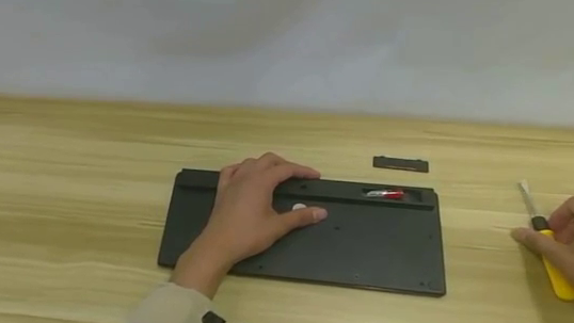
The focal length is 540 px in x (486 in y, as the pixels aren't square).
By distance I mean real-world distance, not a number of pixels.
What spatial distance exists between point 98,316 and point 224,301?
12.7 centimetres

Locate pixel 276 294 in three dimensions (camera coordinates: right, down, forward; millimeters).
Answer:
(-12, 145, 546)

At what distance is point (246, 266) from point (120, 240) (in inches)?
5.47

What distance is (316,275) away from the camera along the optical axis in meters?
0.55

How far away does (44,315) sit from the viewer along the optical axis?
1.716 ft

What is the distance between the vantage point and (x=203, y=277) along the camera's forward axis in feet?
1.56

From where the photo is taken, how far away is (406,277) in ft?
1.83

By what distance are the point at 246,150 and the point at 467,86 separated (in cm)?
25.7

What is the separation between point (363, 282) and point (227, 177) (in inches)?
7.03

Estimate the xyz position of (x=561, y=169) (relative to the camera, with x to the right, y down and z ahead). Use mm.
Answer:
(294, 9, 638)

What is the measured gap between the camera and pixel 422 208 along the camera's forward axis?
59.0 cm

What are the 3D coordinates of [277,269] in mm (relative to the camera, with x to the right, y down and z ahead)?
(-11, 120, 554)

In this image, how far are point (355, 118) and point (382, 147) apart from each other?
0.164 feet

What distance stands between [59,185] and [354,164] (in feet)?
1.11

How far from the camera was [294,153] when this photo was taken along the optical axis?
633mm

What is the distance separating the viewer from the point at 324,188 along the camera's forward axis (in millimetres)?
595

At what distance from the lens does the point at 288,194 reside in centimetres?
59.6

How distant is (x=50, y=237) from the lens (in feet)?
1.88
